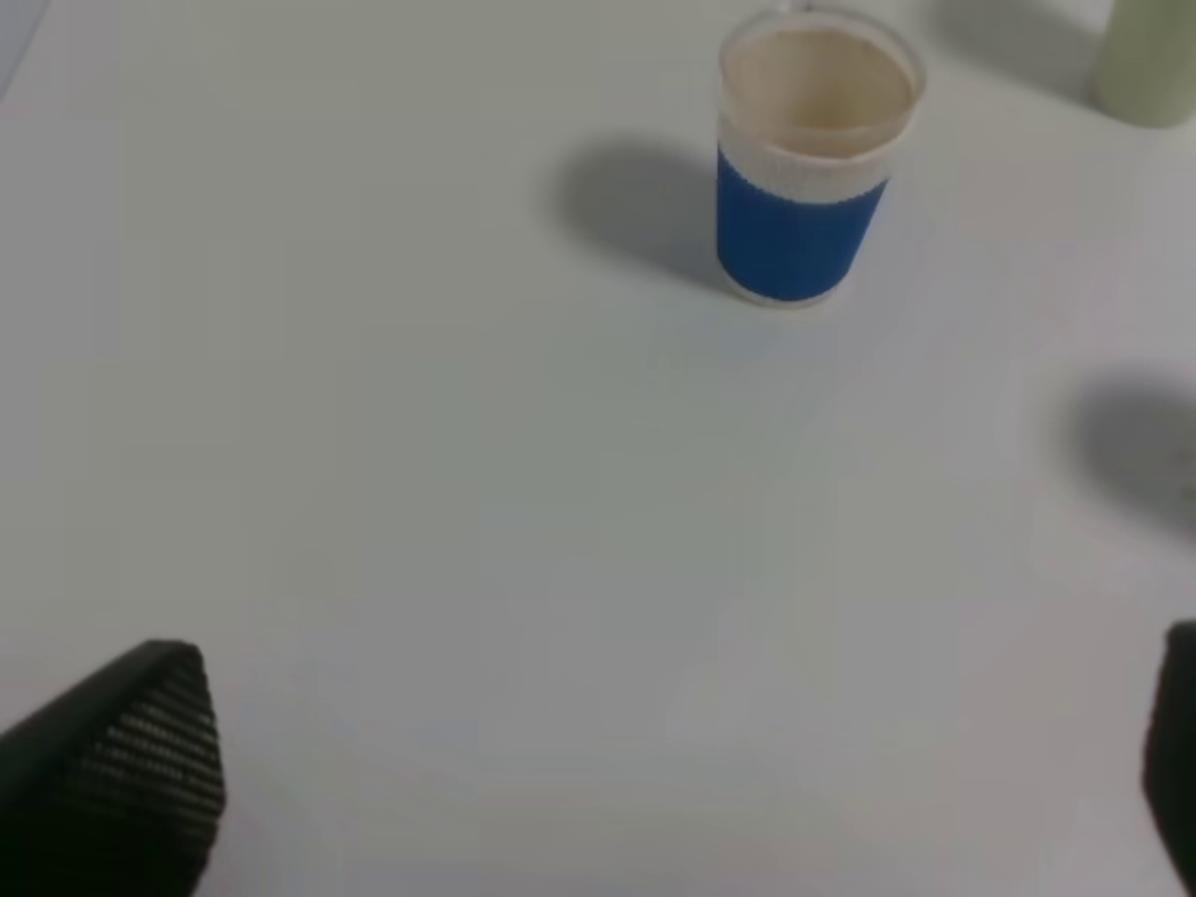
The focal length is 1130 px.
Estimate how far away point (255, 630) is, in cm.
34.0
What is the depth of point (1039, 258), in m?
0.443
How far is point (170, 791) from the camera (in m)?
0.088
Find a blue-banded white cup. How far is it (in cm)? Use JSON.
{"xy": [819, 83], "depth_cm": 37.6}
